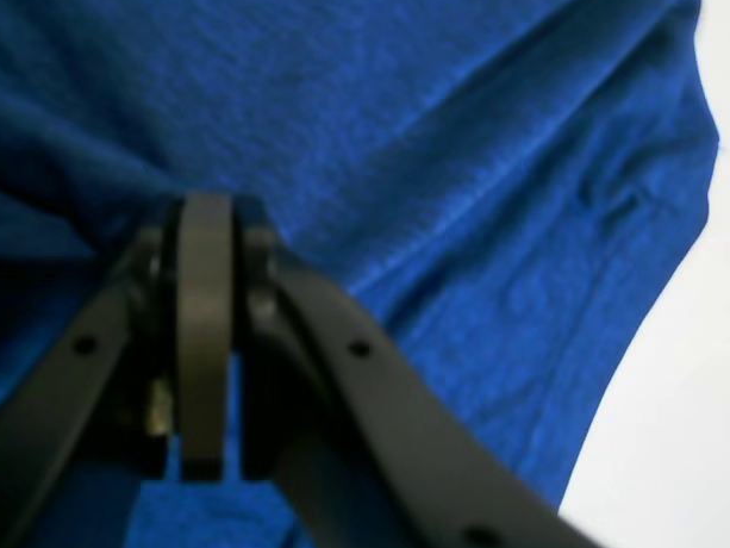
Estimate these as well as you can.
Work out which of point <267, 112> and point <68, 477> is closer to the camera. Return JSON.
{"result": "point <68, 477>"}

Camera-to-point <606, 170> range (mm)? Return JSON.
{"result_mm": 201}

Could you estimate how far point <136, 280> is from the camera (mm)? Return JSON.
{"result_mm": 89}

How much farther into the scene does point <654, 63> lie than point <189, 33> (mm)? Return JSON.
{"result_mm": 56}

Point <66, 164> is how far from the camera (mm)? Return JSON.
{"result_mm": 124}

